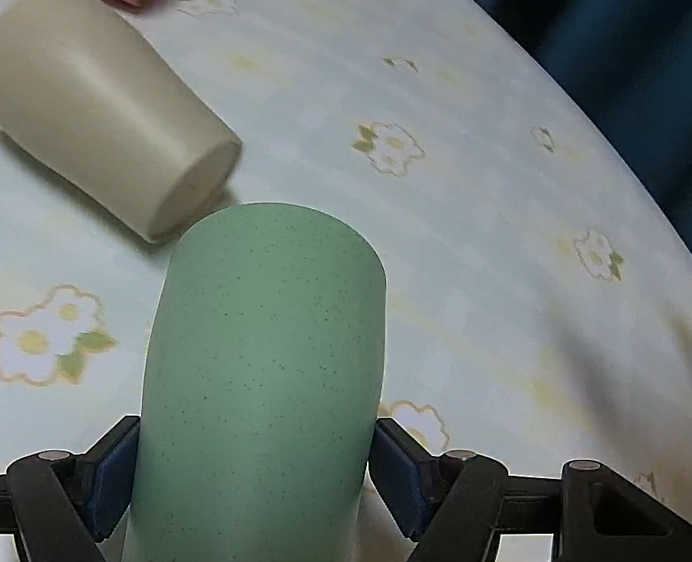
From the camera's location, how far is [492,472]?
3.95 inches

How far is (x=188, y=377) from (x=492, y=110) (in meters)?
0.32

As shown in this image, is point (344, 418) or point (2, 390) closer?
point (344, 418)

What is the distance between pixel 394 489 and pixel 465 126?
280mm

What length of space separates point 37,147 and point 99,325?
74 millimetres

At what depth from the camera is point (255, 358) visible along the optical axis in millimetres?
121

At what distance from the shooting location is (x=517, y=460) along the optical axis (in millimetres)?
222

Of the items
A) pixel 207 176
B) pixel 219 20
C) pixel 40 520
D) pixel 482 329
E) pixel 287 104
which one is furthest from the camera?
pixel 219 20

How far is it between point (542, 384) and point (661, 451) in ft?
0.28

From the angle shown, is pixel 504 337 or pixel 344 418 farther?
pixel 504 337

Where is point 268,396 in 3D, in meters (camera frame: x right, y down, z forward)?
(-0.016, 0.024, 0.118)

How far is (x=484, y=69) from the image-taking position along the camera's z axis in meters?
0.41

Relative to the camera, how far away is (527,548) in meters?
0.20

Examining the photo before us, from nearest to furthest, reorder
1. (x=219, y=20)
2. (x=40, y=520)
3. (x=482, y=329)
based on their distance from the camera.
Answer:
1. (x=40, y=520)
2. (x=482, y=329)
3. (x=219, y=20)

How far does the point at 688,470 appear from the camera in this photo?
10.15 inches

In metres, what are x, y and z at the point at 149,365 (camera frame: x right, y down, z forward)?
(-0.047, 0.021, 0.132)

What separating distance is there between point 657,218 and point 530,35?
0.945 feet

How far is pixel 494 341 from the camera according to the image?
0.832 ft

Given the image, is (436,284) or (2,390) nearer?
(2,390)

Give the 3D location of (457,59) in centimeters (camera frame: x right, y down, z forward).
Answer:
(8.8, -16.7, 40.7)

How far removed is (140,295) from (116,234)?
0.100ft

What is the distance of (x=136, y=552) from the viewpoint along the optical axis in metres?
0.11
